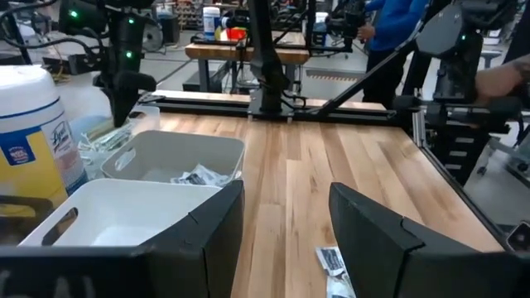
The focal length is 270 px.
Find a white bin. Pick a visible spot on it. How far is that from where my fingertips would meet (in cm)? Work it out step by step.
Where the fingertips would meet: pixel (291, 198), depth ≈ 11.0 cm
White bin: pixel (161, 154), depth ≈ 50.1 cm
Forward = object depth − fingertip depth = 50.1 − 11.0 = 39.1 cm
Right of the fingertips ≈ -20.8 cm
Down from the fingertips ≈ -1.3 cm
Total distance = √(forward² + right² + down²) = √(39.1² + (-20.8)² + (-1.3)²) = 44.3 cm
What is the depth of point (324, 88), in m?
3.312
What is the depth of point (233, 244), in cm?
8.5
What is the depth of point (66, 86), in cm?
338.3
